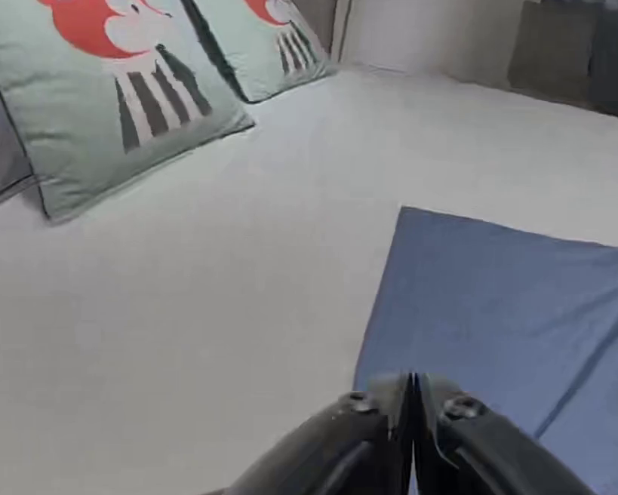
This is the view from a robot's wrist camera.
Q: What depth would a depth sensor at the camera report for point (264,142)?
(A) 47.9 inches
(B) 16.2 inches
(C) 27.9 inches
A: C
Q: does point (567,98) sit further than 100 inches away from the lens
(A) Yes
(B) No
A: B
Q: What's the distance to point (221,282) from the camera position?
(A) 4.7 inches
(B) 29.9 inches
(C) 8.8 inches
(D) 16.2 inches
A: D
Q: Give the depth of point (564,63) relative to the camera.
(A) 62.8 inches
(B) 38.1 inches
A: A
